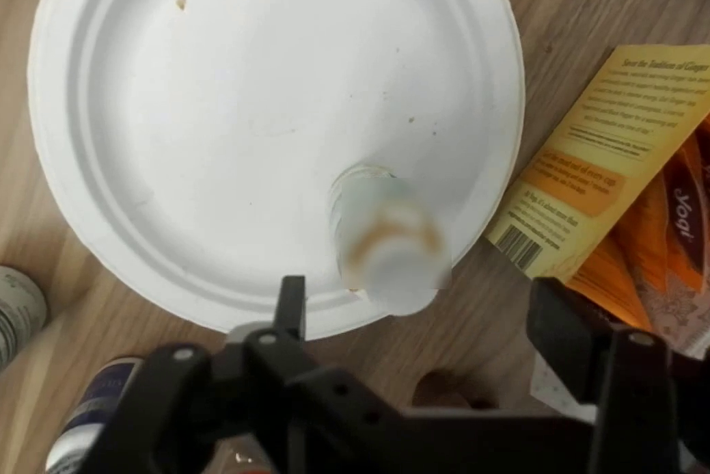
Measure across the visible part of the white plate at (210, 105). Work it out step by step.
True size: about 21.6 cm
Edge pixels: (40, 160), (514, 160)
Apparent size = 514 - 40 = 474 px
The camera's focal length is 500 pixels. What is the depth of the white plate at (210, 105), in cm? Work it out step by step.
Distance from the camera = focal length * true size / apparent size = 500 * 21.6 / 474 = 22.8 cm
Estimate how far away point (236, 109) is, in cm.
23.9
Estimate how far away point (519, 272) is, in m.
0.28
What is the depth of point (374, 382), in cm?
30.4
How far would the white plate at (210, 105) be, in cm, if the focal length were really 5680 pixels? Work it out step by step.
Distance from the camera = focal length * true size / apparent size = 5680 * 21.6 / 474 = 258.8 cm
